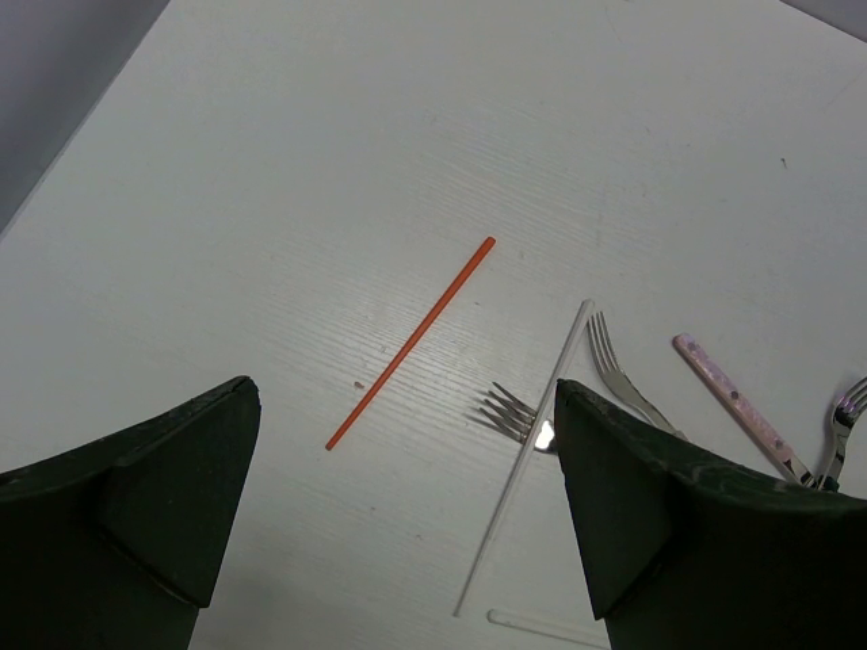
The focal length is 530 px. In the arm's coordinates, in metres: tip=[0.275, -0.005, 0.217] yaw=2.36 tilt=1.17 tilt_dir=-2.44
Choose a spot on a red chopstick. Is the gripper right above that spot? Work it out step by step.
Red chopstick: pixel (485, 247)
Where the gripper would land: (356, 441)
Error right in the image ≈ 0.088 m
Error up in the image ≈ 0.140 m
Image right, in the arm's axes = (cos(yaw), sin(yaw)) = (cos(2.36), sin(2.36)) = (-0.710, 0.704)
Image up, in the arm's axes = (-sin(yaw), cos(yaw)) = (-0.704, -0.710)
Move = error right · image right + error up · image up = 0.088 · (-0.710, 0.704) + 0.140 · (-0.704, -0.710) = (-0.161, -0.037) m
New position = tip + move = (0.275, -0.005) + (-0.161, -0.037) = (0.114, -0.042) m
Distance to move = √((-0.161)² + (-0.037)²) = 0.165 m
Lined up (within 0.02 m)? 0.165 ≥ 0.02, so no
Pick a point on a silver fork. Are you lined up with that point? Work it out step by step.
Silver fork: pixel (612, 375)
Where the gripper would land: (356, 441)
Error right in the image ≈ 0.181 m
Error up in the image ≈ 0.047 m
Image right, in the arm's axes = (cos(yaw), sin(yaw)) = (cos(2.36), sin(2.36)) = (-0.710, 0.704)
Image up, in the arm's axes = (-sin(yaw), cos(yaw)) = (-0.704, -0.710)
Move = error right · image right + error up · image up = 0.181 · (-0.710, 0.704) + 0.047 · (-0.704, -0.710) = (-0.162, 0.094) m
New position = tip + move = (0.275, -0.005) + (-0.162, 0.094) = (0.113, 0.089) m
Distance to move = √((-0.162)² + 0.094²) = 0.187 m
Lined up (within 0.02 m)? 0.187 ≥ 0.02, so no
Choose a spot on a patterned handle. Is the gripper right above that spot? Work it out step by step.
Patterned handle: pixel (760, 429)
Where the gripper would land: (356, 441)
Error right in the image ≈ 0.296 m
Error up in the image ≈ 0.010 m
Image right, in the arm's axes = (cos(yaw), sin(yaw)) = (cos(2.36), sin(2.36)) = (-0.710, 0.704)
Image up, in the arm's axes = (-sin(yaw), cos(yaw)) = (-0.704, -0.710)
Move = error right · image right + error up · image up = 0.296 · (-0.710, 0.704) + 0.010 · (-0.704, -0.710) = (-0.217, 0.201) m
New position = tip + move = (0.275, -0.005) + (-0.217, 0.201) = (0.058, 0.196) m
Distance to move = √((-0.217)² + 0.201²) = 0.296 m
Lined up (within 0.02 m)? 0.296 ≥ 0.02, so no
